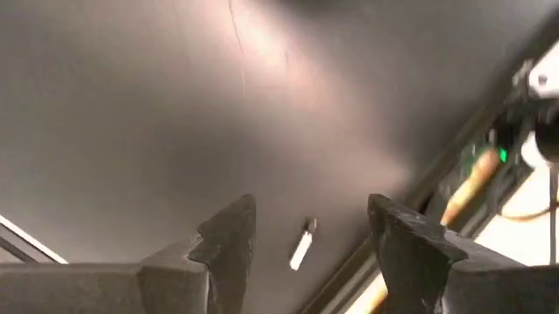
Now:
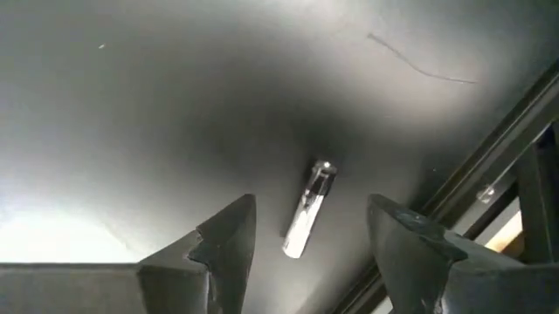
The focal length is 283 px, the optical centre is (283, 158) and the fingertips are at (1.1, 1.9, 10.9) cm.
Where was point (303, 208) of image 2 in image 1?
[303, 239]
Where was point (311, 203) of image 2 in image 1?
[307, 237]
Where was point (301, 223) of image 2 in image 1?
[301, 247]
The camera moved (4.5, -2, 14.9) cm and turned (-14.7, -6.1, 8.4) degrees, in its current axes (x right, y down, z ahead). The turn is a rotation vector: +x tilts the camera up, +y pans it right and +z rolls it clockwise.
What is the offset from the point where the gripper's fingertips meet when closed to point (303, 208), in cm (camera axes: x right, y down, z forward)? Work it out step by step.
Same point in image 1: (303, 239)
Lens distortion: small
Corrected for the turn = (303, 239) rotated by (14.7, 6.1, -8.4) degrees = (339, 159)
Shift in y = 159 - 208 = -49 px
Pixels from centre = 159 - 158 = 1 px
Depth = (focal length · move down - pixels from centre · move ahead) / shift = (283 · (-2) - 1 · 14.9) / (-49) = (-566 - 14.9) / (-49) = -580.9 / (-49) = 11.9 cm
Right of the camera = (x - centre x) · depth / focal length = (303 - 283) · 11.9 / 283 = 0.8 cm
Down from the camera = (y - centre y) · depth / focal length = (208 - 158) · 11.9 / 283 = 2.1 cm
From the fingertips = (right, down, depth) - fingertips = (0.8, 2.1, 11.9) - (1.1, 1.9, 10.9) = (-0.3, 0.2, 1.0) cm
Between the fingers? maybe
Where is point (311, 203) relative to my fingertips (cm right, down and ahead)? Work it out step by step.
Same point in image 1: (307, 237)
Lens distortion: small
Corrected for the turn = (307, 237) rotated by (14.7, 6.1, -8.4) degrees = (342, 157)
Shift in y = 157 - 203 = -46 px
Pixels from centre = 157 - 158 = -1 px
Depth = (focal length · move down - pixels from centre · move ahead) / shift = (283 · (-2) - (-1) · 14.9) / (-46) = (-566 - (-14.9)) / (-46) = -551.1 / (-46) = 12.0 cm
Right of the camera = (x - centre x) · depth / focal length = (311 - 283) · 12.0 / 283 = 1.2 cm
Down from the camera = (y - centre y) · depth / focal length = (203 - 158) · 12.0 / 283 = 1.9 cm
From the fingertips = (right, down, depth) - fingertips = (1.2, 1.9, 12.0) - (1.1, 1.9, 10.9) = (0.1, 0.0, 1.1) cm
Between the fingers? maybe
